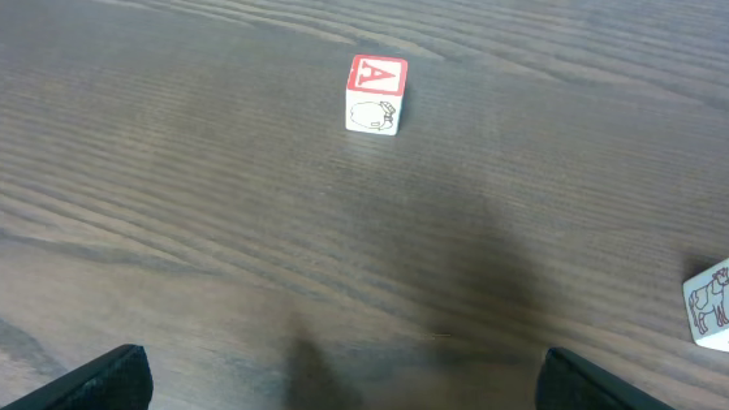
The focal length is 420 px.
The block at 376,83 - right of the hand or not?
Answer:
Yes.
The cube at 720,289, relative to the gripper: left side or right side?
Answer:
Right.
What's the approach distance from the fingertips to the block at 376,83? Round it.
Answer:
0.16 metres.
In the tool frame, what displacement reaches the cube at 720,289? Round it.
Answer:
0.16 metres right / 0.03 metres down / 0.07 metres forward.
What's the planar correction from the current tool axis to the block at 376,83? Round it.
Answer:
0.02 metres right / 0.04 metres up.
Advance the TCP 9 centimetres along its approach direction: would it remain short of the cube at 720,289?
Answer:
No.
